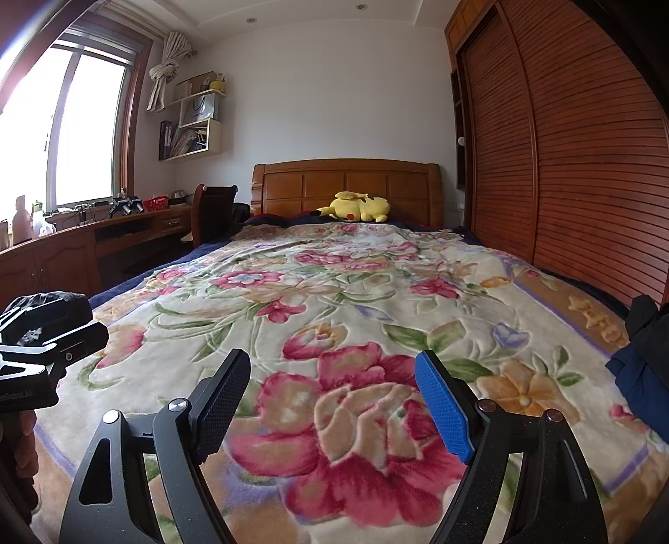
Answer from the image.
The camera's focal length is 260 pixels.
the surface at (390, 135) observed depth - 166cm.
depth at the surface at (159, 247) - 159cm.
the surface at (405, 74) observed depth - 146cm.
proximity winner the surface at (127, 261) vs the surface at (439, 120) - The surface at (127, 261).
